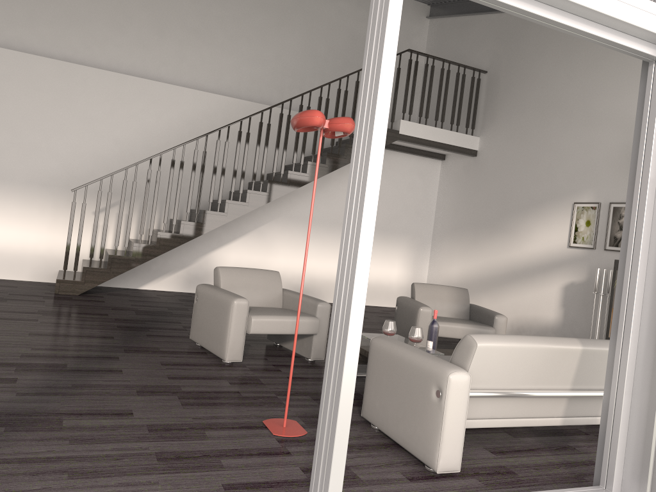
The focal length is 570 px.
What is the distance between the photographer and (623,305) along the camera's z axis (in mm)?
2763

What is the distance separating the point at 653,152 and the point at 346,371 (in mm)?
1871

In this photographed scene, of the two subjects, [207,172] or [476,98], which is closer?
[207,172]

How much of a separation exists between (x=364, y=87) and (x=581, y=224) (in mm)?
5916

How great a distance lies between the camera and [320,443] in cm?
210

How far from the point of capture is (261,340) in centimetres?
561

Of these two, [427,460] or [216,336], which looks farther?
[216,336]

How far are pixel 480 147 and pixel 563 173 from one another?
73.4 inches

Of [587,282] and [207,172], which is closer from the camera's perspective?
[587,282]

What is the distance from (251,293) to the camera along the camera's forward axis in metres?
5.20

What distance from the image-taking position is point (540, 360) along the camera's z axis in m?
3.04

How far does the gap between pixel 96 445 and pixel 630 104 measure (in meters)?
6.68

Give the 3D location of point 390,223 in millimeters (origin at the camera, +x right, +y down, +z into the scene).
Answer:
(1079, -2, 9808)

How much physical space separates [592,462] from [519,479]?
69 cm

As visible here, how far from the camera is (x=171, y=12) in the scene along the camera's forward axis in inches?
362

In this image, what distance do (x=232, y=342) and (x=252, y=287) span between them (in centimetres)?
84

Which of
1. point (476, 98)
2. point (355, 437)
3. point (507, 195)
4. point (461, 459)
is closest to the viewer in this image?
point (461, 459)

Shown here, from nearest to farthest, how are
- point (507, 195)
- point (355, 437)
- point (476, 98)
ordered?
point (355, 437), point (507, 195), point (476, 98)

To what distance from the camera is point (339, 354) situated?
2.06m

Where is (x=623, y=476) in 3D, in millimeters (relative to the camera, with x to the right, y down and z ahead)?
(1412, 1211, 2717)

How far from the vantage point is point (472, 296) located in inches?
352

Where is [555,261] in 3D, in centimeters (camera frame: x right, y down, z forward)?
(300, 50, 749)

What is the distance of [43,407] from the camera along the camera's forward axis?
309 centimetres
